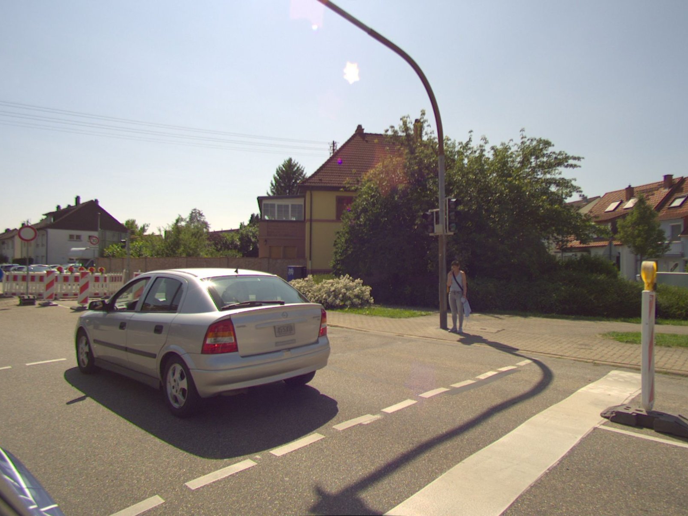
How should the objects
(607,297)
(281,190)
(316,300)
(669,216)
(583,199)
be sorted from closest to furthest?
1. (316,300)
2. (607,297)
3. (583,199)
4. (669,216)
5. (281,190)

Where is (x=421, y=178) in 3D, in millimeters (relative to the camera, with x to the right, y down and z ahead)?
(3332, -3309, 18354)

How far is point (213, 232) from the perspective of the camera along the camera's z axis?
157 feet

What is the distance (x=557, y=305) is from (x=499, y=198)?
541 centimetres

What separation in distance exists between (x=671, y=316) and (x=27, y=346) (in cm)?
1758

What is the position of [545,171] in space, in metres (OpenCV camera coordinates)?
(9.35, -3.90, 19.58)

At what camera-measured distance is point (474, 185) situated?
60.7ft

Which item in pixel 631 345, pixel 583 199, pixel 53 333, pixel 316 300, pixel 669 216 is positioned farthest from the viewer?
pixel 669 216

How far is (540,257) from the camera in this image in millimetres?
16684

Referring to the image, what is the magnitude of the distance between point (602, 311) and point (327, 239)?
16.7 metres

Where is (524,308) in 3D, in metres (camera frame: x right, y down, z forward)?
(6.52, 1.76, 15.34)

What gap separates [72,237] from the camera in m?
59.6

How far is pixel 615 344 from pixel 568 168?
37.0ft

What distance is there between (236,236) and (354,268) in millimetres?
33709

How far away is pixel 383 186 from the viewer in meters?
19.2

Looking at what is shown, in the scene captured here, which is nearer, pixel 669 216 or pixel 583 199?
pixel 583 199

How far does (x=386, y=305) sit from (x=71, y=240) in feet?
188

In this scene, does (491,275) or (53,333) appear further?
(491,275)

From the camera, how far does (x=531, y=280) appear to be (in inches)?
667

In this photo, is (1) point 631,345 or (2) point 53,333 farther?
(2) point 53,333

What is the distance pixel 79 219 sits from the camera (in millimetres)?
60065

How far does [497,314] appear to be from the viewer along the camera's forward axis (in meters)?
14.4

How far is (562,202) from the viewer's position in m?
19.0
